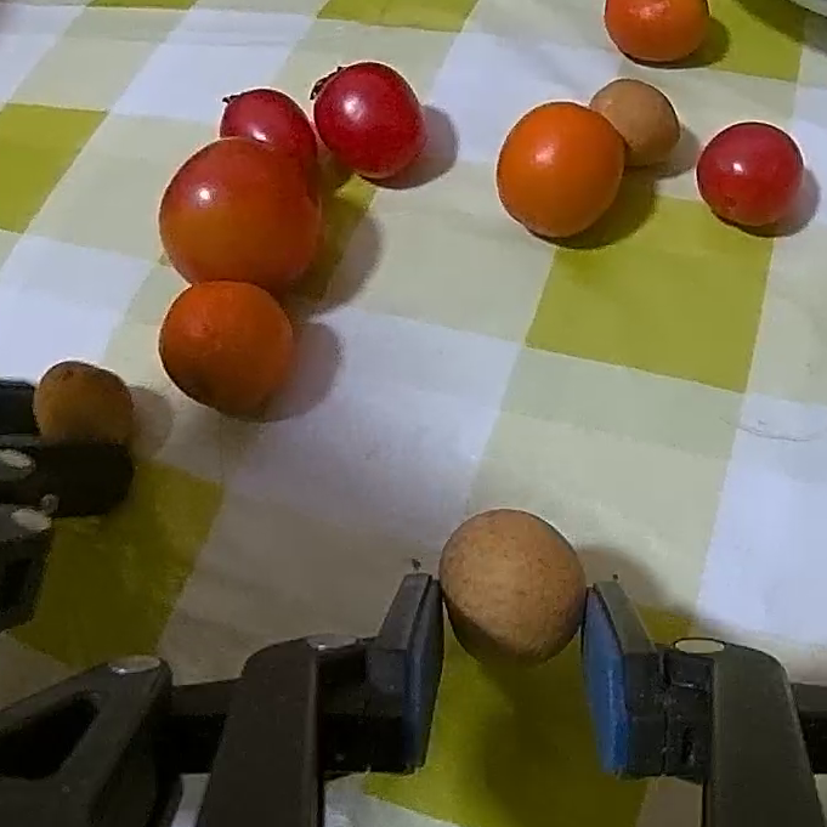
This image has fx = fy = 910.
what is distance between the orange tomato located at (562, 159) and the cherry tomato located at (752, 164)
Reply in plain English.
Approximately 50mm.
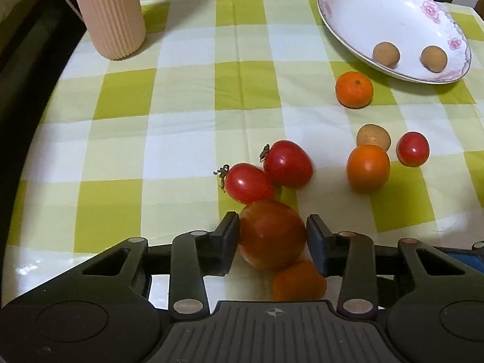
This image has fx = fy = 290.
what is distance between the large red-orange tomato located at (272, 232) and the cherry tomato located at (289, 166)
Reply in plain English.
Approximately 58mm.
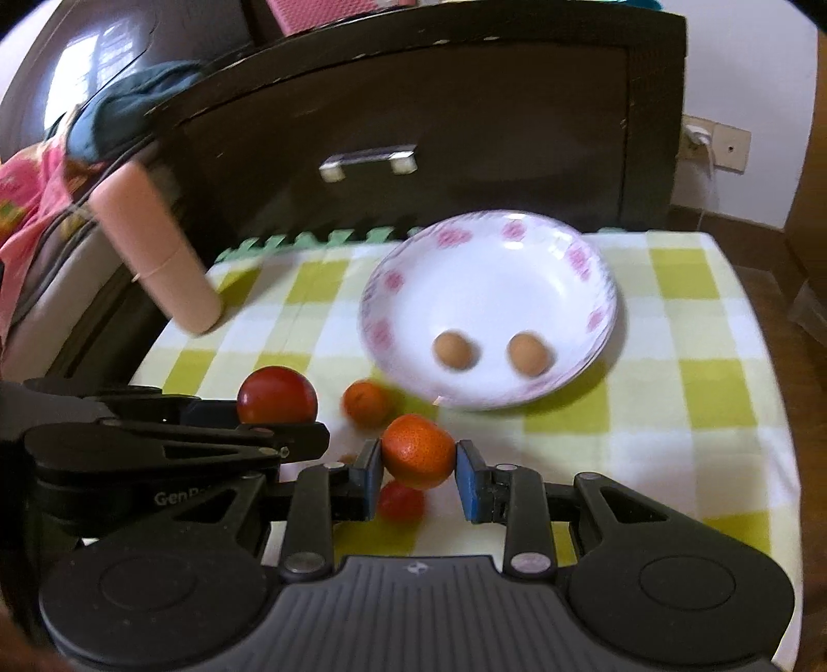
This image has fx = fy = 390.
what is distance between the red fruit located at (274, 395) and the white flowered plate located at (489, 276)
Reply in plain English.
Approximately 200mm.
